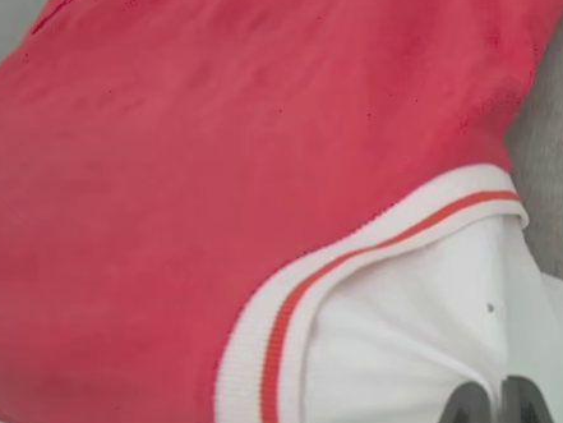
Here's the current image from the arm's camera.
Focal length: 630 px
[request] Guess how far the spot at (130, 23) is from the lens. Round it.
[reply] approx. 39 centimeters
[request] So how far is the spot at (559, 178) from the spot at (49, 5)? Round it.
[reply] approx. 33 centimeters
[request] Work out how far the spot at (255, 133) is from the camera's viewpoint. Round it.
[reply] approx. 28 centimeters
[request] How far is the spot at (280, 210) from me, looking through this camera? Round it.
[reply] approx. 24 centimeters
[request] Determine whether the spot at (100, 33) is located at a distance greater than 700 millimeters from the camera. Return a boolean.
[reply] false
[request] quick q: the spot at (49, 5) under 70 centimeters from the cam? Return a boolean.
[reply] true
